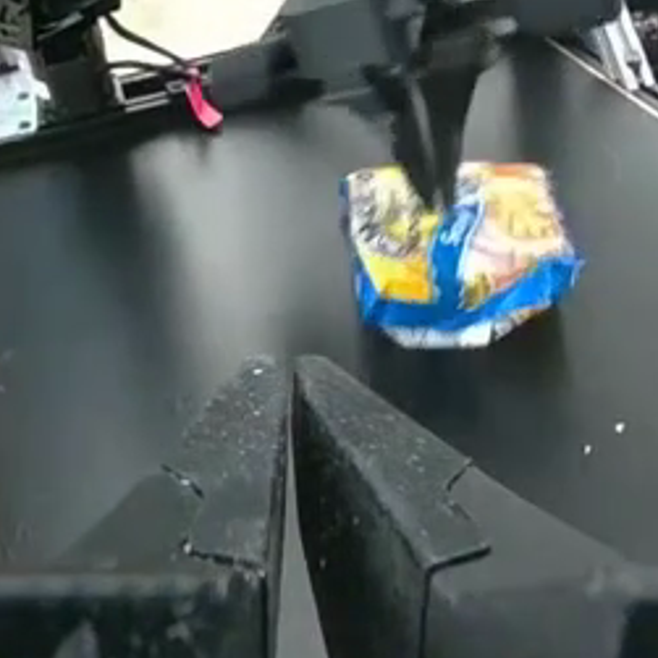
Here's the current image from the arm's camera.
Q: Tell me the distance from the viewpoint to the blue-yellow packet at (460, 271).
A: It's roughly 15 inches from the lens.
